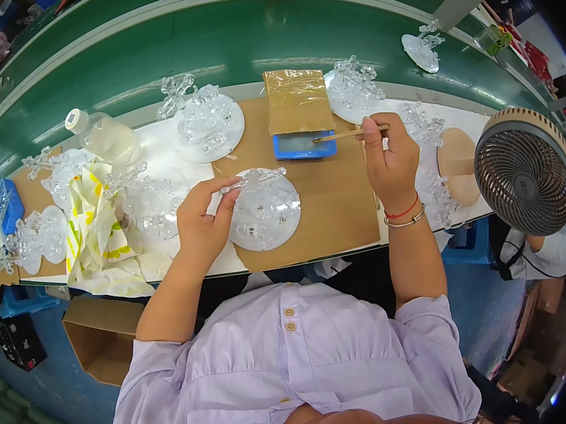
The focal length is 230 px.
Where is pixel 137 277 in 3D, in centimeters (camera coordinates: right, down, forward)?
(-25.5, 11.6, 33.0)

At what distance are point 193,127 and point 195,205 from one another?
17.8cm

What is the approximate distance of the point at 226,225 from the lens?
274 millimetres

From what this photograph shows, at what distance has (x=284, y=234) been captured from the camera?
36.5 centimetres

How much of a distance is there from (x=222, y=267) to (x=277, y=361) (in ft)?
0.620

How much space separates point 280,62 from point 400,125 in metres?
0.311

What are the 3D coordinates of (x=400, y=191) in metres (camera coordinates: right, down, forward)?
(0.137, -0.024, 0.237)

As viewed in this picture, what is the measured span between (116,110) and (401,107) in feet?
1.874

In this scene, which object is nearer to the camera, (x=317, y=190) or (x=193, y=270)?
(x=193, y=270)

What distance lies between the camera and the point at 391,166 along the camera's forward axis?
0.217 meters

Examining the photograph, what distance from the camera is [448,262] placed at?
111.8cm

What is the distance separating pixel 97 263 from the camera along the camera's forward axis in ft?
0.838

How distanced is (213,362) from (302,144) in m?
0.331

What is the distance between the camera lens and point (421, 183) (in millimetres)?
372

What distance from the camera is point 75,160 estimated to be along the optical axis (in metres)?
0.311

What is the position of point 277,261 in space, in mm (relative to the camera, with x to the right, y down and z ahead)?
(-8, 82, 373)

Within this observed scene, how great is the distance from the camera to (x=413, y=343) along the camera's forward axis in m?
0.217

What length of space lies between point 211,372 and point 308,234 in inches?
10.14

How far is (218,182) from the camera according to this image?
25.1cm
